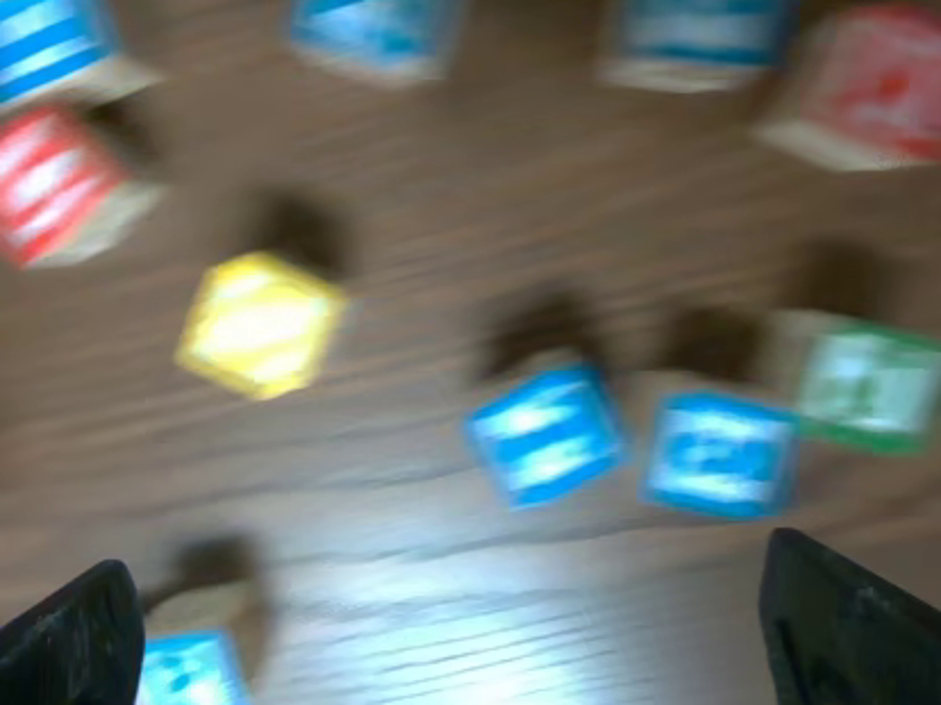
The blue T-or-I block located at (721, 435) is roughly 0.035 m across.
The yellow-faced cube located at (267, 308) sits 0.196 m from the camera.
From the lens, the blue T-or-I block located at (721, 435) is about 0.190 m away.
